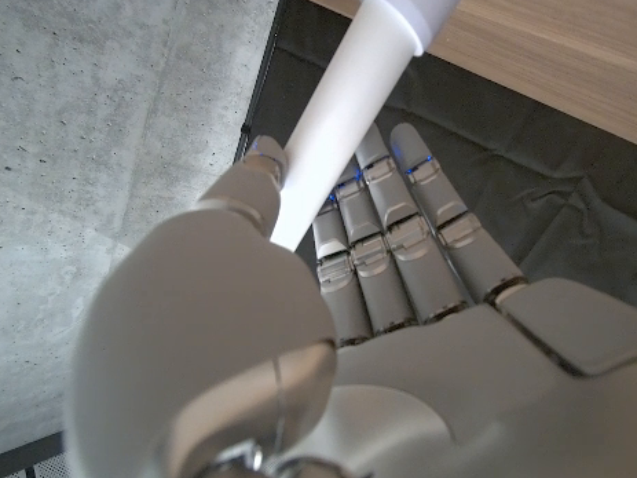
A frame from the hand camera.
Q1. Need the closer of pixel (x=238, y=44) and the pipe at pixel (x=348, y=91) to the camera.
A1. the pipe at pixel (x=348, y=91)

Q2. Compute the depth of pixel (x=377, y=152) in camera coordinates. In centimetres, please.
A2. around 13.0cm

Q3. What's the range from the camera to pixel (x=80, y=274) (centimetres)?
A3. around 96.4cm

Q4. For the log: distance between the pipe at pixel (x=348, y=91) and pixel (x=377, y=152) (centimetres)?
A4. around 2.8cm

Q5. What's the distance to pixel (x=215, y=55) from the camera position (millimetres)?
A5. around 845mm

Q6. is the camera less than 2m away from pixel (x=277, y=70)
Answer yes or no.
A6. yes

